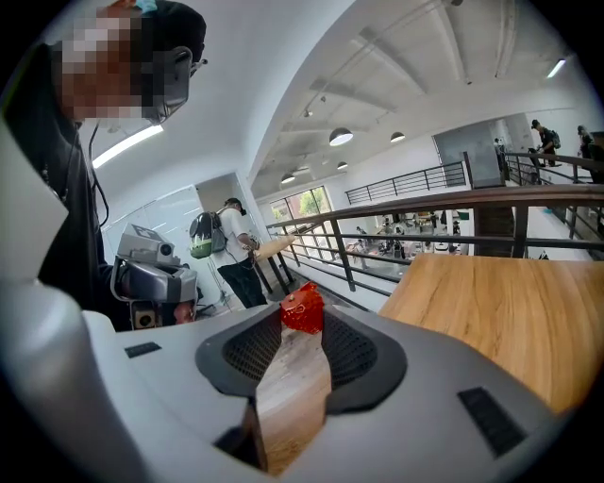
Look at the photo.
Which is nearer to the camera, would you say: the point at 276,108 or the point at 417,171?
The point at 276,108

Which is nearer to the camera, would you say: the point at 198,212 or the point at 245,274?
The point at 245,274

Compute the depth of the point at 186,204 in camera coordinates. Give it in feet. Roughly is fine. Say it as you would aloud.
Seven feet

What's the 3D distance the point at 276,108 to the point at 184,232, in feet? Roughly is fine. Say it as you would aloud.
Eight feet

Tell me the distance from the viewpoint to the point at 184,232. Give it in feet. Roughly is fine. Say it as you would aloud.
Seven feet

